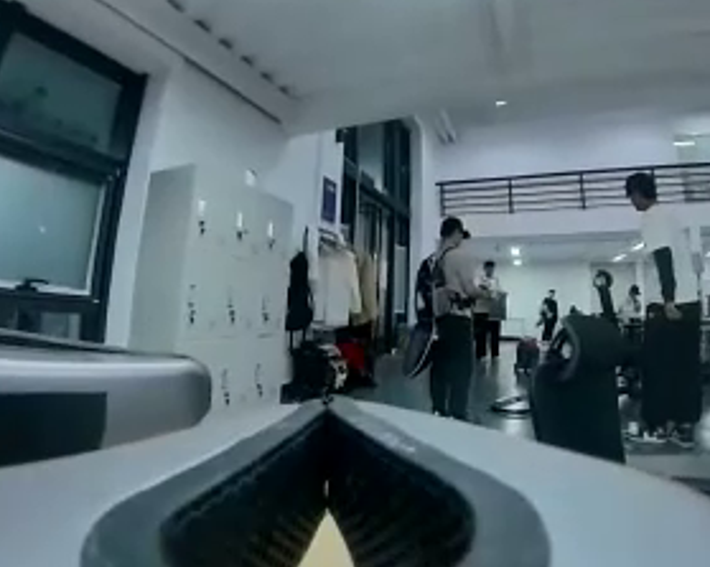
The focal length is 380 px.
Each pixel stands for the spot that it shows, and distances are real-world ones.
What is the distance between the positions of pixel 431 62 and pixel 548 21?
827 mm

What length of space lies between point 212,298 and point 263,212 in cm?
62.6

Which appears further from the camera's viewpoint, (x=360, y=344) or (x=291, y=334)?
(x=360, y=344)

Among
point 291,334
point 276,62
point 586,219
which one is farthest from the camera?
point 586,219

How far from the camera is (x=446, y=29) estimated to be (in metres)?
2.011

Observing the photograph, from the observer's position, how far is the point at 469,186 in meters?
5.418

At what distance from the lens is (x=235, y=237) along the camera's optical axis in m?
2.029

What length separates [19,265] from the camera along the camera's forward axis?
5.299ft

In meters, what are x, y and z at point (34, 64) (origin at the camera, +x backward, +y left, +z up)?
(-1.540, 1.821, 1.171)

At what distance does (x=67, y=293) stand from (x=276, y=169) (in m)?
1.822

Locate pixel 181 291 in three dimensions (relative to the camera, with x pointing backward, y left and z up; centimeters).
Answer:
(-172.9, 81.1, -5.3)

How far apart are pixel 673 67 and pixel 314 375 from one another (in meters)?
3.373

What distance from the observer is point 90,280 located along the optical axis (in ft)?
6.445

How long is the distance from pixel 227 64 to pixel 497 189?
13.711ft

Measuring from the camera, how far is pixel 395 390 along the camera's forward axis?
12.814 feet

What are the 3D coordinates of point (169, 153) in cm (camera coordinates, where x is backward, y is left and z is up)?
(-203.6, 110.0, 74.3)

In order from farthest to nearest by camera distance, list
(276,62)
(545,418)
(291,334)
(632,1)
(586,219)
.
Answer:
(586,219) → (291,334) → (276,62) → (632,1) → (545,418)

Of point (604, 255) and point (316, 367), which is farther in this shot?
point (604, 255)

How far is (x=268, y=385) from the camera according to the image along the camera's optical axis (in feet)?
7.724

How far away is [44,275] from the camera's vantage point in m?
1.748

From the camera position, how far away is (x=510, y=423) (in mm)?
2873

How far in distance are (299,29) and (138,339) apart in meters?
2.052

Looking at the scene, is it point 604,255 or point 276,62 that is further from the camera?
point 604,255
